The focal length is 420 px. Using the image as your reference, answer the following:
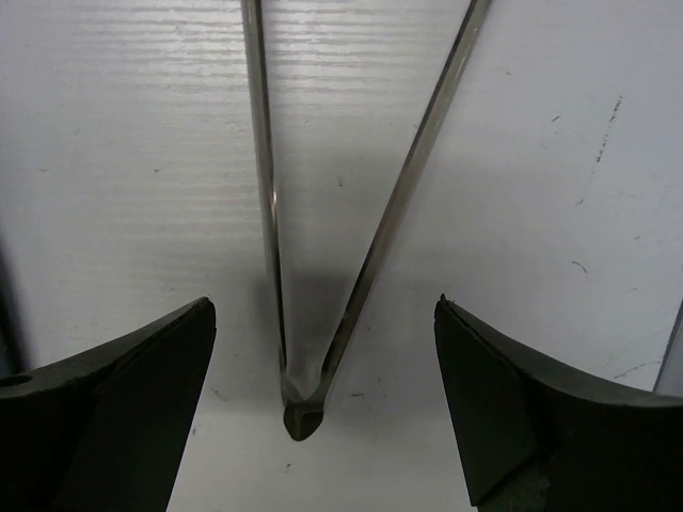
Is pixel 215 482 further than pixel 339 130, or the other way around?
pixel 215 482

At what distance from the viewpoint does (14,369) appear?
0.604 ft

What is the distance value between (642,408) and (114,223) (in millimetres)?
178

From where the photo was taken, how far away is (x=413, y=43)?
0.151 m

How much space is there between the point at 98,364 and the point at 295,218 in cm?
9.8

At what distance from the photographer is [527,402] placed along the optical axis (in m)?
0.076

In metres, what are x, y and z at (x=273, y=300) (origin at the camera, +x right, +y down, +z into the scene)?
(-0.030, 0.016, 0.182)

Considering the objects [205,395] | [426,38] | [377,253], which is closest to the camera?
[426,38]

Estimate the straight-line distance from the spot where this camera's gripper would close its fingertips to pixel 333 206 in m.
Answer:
0.044

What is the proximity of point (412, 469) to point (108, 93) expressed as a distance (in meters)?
0.219

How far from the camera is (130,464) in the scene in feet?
0.295

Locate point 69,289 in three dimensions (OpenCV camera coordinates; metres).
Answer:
(-0.116, 0.012, 0.177)

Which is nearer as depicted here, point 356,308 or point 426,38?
point 426,38

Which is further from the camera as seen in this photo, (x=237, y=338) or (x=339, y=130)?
(x=237, y=338)

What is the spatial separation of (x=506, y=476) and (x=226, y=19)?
0.162m

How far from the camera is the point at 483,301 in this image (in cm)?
18.5

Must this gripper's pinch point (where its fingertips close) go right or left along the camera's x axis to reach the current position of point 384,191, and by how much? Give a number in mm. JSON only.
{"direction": "right", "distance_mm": 23}

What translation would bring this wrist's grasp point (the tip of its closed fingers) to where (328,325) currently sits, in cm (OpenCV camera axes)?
(0.0, 1.2, 3.7)

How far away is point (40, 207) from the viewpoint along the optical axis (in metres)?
0.165

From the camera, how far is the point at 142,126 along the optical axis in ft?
0.515

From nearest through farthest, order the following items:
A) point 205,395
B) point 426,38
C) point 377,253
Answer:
point 426,38
point 377,253
point 205,395

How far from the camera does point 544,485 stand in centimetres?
7.1

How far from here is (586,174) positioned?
6.64 inches

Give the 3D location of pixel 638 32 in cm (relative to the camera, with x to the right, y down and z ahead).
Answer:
(11.0, -8.5, 15.3)

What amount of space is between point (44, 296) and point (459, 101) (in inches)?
7.44

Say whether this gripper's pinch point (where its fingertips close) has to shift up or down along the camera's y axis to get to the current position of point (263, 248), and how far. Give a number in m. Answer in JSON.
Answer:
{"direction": "up", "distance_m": 0.023}
